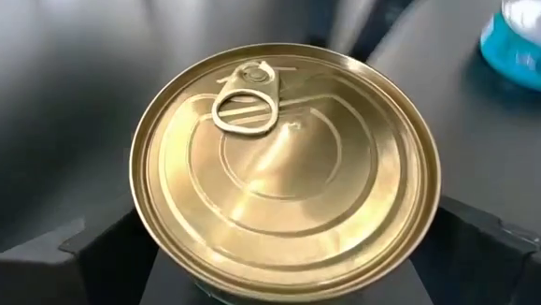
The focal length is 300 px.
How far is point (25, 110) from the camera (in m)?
0.216
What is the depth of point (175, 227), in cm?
7.3
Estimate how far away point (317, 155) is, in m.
0.084
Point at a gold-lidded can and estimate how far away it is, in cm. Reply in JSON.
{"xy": [284, 170], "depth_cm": 8.2}
